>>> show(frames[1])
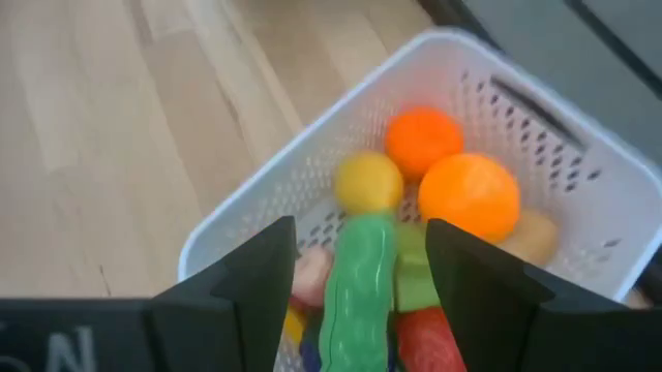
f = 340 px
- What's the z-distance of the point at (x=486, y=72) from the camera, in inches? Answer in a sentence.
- I'd say 7.5 inches.
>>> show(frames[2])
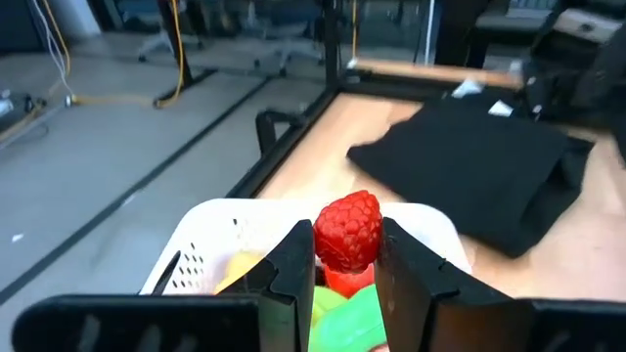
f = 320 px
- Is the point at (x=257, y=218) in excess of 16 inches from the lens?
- no
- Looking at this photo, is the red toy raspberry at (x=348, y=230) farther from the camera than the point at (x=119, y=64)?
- no
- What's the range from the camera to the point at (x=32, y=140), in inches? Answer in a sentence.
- The depth is 82.2 inches.
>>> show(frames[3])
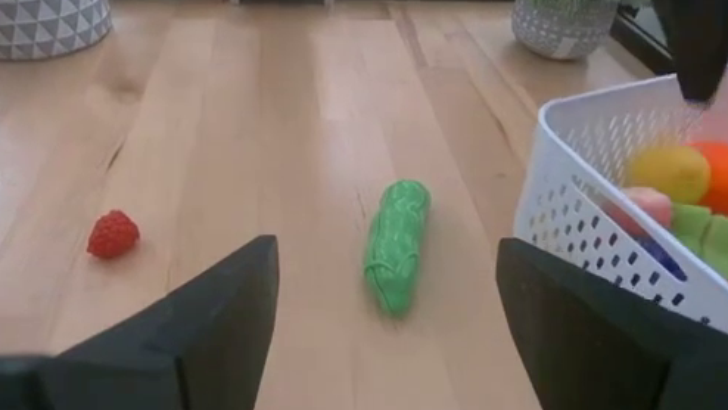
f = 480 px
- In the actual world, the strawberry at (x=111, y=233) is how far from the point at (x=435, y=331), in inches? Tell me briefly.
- Around 7.2 inches, point to point.
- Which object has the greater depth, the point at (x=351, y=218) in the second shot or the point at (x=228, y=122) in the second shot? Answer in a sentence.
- The point at (x=228, y=122) in the second shot is farther.
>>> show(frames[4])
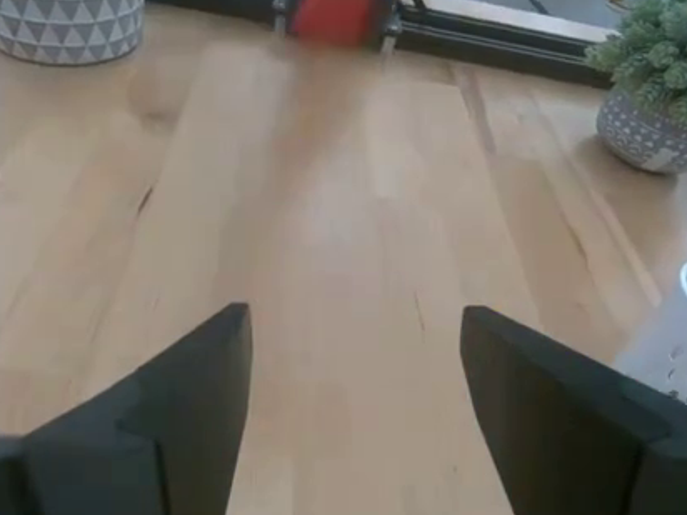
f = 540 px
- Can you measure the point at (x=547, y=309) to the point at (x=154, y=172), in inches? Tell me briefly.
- About 10.2 inches, straight-line.
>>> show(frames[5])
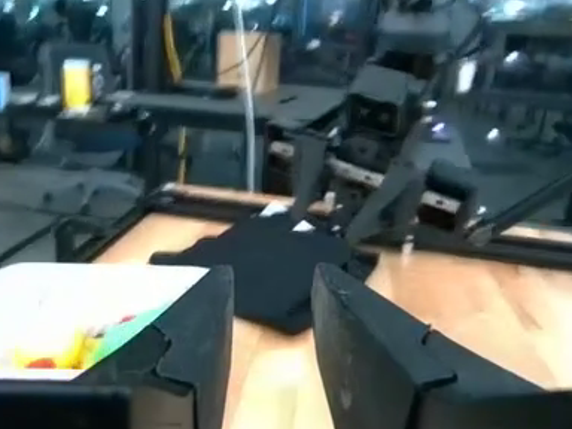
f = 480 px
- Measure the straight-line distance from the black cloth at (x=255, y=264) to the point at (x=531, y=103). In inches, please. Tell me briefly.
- Looks like 138.4 inches.
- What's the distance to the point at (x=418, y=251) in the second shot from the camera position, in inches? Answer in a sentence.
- It's roughly 3.1 inches from the lens.
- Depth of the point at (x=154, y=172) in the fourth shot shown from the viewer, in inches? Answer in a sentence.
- I'd say 13.3 inches.
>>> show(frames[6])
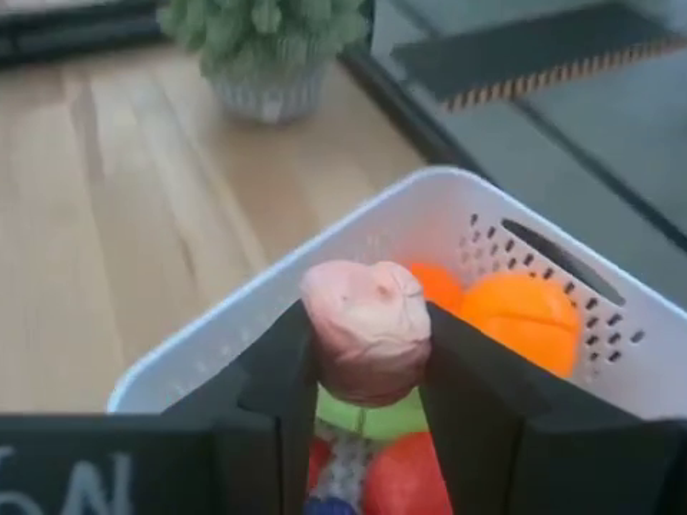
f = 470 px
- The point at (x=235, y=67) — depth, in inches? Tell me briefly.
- 12.2 inches or so.
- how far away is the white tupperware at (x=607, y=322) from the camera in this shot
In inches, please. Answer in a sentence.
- Its depth is about 8.6 inches.
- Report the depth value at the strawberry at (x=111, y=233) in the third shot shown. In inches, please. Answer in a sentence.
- Its depth is about 10.1 inches.
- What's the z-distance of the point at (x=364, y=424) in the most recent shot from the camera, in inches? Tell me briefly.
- Looks like 8.1 inches.
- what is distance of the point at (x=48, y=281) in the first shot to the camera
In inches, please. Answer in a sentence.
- I'd estimate 8.8 inches.
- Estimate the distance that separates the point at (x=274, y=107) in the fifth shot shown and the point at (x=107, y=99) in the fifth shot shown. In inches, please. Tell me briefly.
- ~54.9 inches
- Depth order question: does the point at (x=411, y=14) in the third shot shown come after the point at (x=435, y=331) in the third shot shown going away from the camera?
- yes
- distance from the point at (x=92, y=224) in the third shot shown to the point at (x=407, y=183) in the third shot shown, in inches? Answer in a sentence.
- The distance is about 7.5 inches.
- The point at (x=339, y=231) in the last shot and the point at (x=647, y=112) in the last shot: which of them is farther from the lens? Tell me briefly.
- Looks like the point at (x=647, y=112) in the last shot.
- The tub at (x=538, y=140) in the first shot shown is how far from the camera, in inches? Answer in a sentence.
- The depth is 7.7 inches.
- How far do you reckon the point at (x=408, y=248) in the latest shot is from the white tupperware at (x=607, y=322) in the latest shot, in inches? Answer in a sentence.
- It's about 3.9 inches.
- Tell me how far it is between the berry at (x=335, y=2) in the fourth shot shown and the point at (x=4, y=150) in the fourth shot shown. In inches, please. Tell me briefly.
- Close to 10.1 inches.
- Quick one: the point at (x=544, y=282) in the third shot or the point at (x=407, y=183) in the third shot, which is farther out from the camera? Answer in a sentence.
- The point at (x=407, y=183) in the third shot is further away.
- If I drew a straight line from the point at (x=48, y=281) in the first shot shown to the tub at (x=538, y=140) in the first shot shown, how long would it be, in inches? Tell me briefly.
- Around 12.9 inches, point to point.
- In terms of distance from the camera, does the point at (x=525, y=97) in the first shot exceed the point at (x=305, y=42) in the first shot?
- no
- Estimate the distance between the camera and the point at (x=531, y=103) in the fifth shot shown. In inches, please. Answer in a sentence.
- I'd estimate 140.1 inches.
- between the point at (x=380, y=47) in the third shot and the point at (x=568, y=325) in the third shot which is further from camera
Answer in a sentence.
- The point at (x=380, y=47) in the third shot is the farther one.
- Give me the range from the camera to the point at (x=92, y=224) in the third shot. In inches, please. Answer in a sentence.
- It's 11.1 inches away.
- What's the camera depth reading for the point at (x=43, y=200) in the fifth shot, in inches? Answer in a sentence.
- I'd say 116.3 inches.
